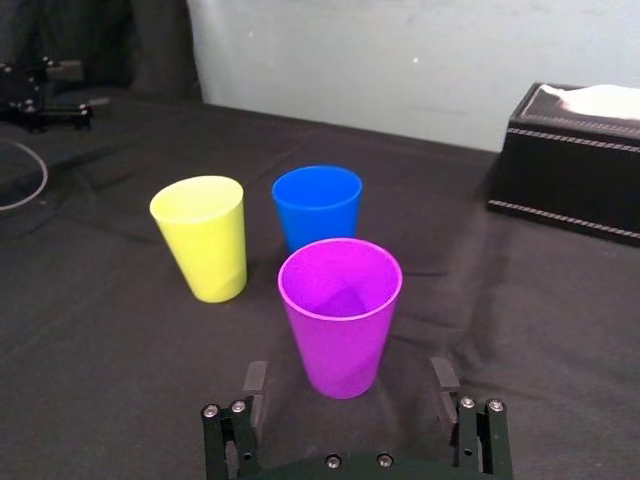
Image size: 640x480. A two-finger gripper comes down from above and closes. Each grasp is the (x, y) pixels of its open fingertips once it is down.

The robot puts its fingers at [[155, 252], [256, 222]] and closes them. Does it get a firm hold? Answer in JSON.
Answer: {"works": true}

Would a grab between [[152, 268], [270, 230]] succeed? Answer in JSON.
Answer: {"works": true}

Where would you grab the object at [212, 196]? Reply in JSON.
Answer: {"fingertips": [[146, 246], [261, 218]]}

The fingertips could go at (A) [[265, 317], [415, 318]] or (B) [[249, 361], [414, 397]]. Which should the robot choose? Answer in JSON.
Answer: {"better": "A", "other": "slips"}

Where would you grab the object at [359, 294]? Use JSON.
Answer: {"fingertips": [[265, 313], [415, 312]]}

